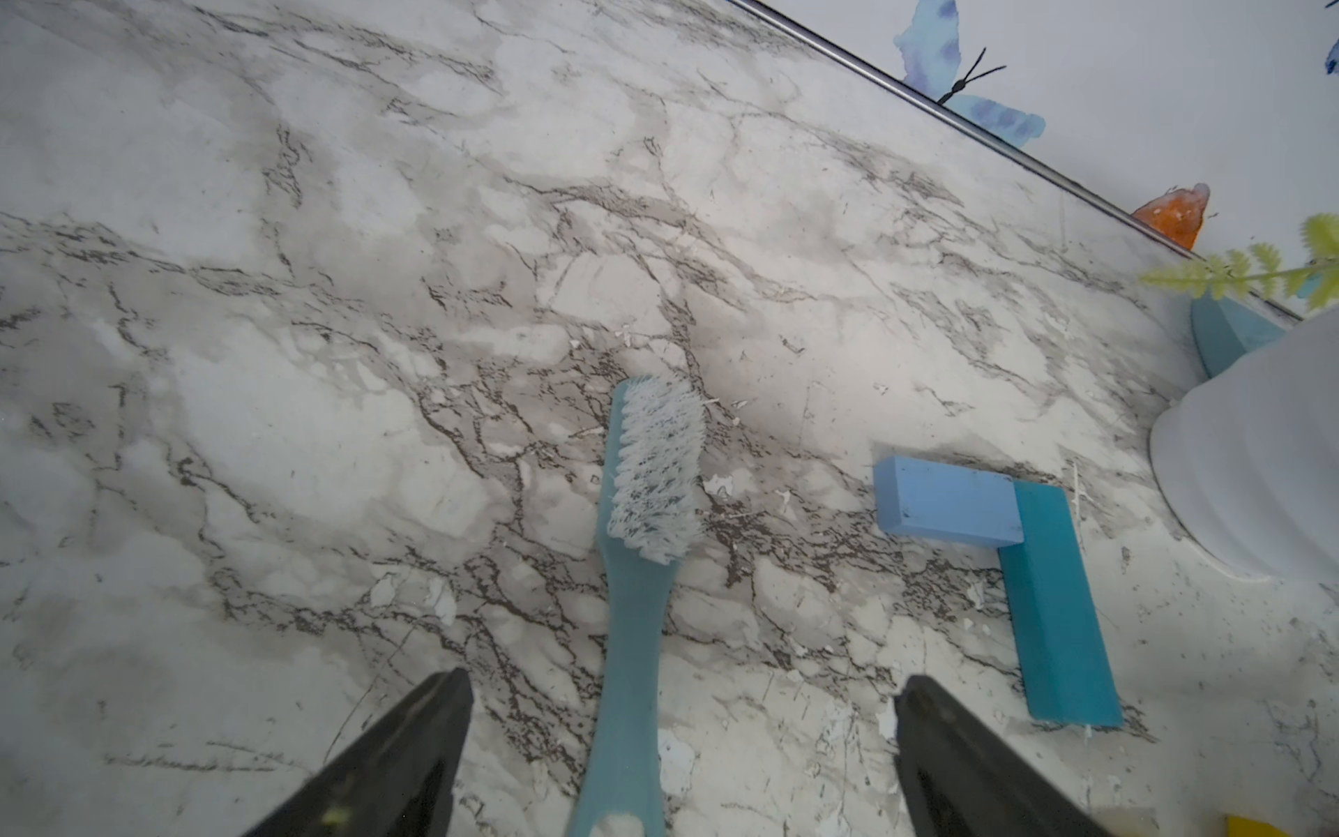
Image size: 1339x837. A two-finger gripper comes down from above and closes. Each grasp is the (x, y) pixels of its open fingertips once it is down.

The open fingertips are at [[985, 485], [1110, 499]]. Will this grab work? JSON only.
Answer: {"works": false, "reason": "finger_hits_object"}

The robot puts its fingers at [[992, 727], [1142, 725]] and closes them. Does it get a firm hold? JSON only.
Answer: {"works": false, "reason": "off_balance"}

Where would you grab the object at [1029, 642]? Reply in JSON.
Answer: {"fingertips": [[936, 446], [976, 575]]}

